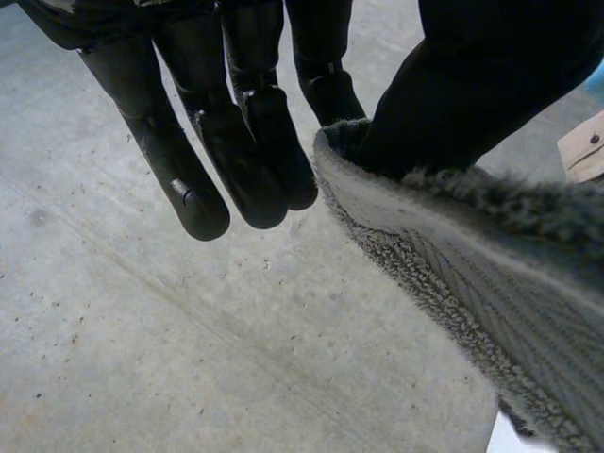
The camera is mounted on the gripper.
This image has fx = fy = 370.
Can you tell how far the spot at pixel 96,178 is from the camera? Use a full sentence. The depth of the spot at pixel 96,178 is 90.5 cm.
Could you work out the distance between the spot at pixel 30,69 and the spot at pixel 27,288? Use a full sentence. distance from the spot at pixel 30,69 to the spot at pixel 27,288 is roughly 70.6 cm
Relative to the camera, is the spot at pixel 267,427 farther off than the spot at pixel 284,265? no
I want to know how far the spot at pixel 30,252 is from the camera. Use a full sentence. From where the picture was taken, the spot at pixel 30,252 is about 79.1 cm away.
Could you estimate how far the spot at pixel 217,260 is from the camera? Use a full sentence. The spot at pixel 217,260 has a depth from the camera of 83.7 cm.
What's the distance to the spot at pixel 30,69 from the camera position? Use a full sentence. The camera sees the spot at pixel 30,69 at a depth of 107.0 cm.
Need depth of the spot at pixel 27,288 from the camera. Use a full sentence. The scene depth at the spot at pixel 27,288 is 75.2 cm.
